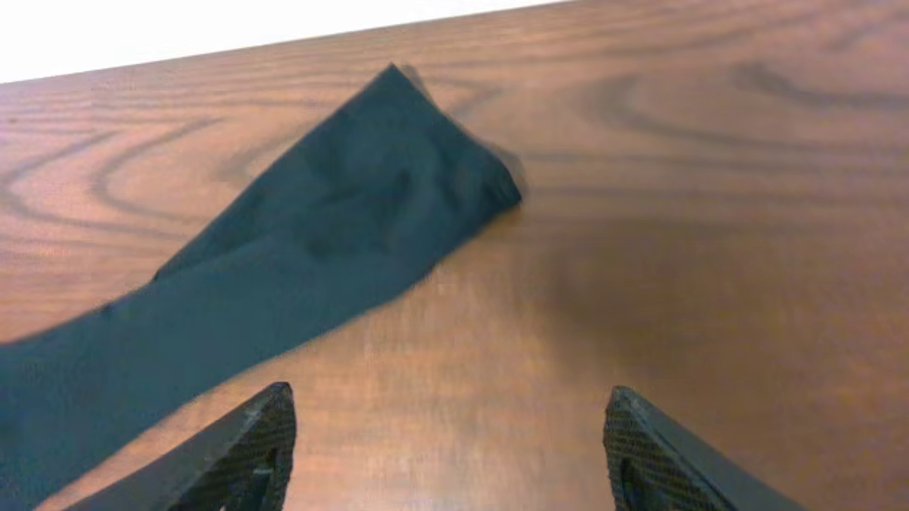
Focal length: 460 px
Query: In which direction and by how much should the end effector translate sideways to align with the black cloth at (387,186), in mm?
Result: Left: 37mm
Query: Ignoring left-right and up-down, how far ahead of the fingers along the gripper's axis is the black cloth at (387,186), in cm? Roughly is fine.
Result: 18cm
